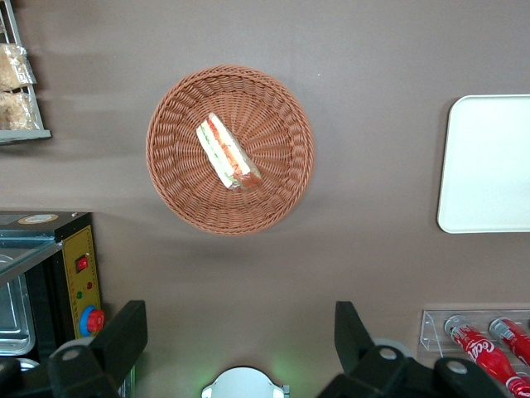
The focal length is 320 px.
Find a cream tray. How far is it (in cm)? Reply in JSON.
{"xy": [493, 166], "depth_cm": 61.7}
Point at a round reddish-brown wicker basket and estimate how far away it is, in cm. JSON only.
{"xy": [273, 117], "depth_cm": 58.1}
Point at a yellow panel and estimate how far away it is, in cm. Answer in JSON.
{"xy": [78, 274], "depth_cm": 58.7}
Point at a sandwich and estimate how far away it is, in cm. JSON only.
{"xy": [228, 153], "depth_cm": 51.2}
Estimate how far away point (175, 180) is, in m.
0.600
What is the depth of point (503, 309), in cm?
69.2
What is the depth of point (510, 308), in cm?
69.2
